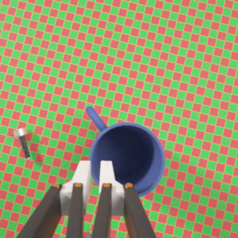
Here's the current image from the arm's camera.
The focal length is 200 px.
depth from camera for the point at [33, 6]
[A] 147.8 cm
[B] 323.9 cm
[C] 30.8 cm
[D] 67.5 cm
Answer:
[C]
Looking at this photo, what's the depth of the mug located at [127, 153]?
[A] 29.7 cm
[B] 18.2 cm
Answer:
[A]
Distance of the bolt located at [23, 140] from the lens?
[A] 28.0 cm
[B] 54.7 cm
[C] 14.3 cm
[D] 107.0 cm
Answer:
[A]
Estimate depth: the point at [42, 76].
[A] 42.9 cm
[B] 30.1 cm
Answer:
[B]
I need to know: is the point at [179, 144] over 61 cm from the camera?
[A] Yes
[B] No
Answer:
[B]
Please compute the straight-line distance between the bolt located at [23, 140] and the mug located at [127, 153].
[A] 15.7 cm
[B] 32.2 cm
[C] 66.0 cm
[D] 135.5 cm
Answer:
[A]
